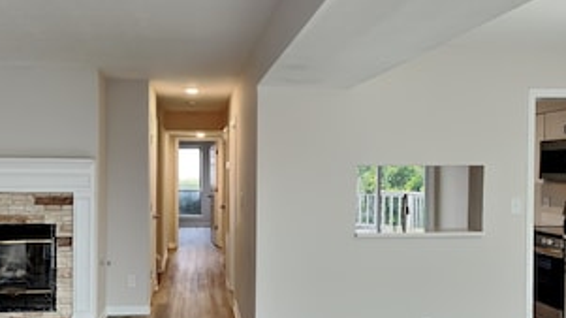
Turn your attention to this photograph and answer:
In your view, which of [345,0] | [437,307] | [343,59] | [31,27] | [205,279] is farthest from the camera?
[205,279]

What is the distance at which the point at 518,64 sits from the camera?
14.2 feet

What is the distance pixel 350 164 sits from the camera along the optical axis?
4104 millimetres

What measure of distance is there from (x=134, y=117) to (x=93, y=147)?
851mm

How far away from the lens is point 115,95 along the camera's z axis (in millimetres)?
5711

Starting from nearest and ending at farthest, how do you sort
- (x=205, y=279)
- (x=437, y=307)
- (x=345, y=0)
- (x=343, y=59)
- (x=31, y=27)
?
(x=345, y=0) < (x=343, y=59) < (x=31, y=27) < (x=437, y=307) < (x=205, y=279)

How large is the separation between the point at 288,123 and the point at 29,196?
250 cm

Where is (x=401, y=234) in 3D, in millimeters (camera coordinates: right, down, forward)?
(849, 555, 4127)

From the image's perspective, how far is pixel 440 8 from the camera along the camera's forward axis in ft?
6.76

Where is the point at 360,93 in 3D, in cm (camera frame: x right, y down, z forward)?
(54, -46, 411)

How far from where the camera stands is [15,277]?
4.85 m

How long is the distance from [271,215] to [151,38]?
1.48 meters

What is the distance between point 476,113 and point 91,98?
10.5ft

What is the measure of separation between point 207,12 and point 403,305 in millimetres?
2471

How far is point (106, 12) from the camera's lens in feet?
10.4

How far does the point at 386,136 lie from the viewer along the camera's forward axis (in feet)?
13.6

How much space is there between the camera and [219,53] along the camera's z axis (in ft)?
14.2

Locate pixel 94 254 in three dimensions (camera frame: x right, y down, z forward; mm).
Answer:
(-1702, 866, 4887)

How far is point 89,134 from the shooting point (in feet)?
16.2

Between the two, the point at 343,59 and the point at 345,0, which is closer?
the point at 345,0

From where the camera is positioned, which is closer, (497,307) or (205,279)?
(497,307)

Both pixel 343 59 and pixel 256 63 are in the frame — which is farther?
pixel 256 63

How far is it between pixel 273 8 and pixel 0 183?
3.10m
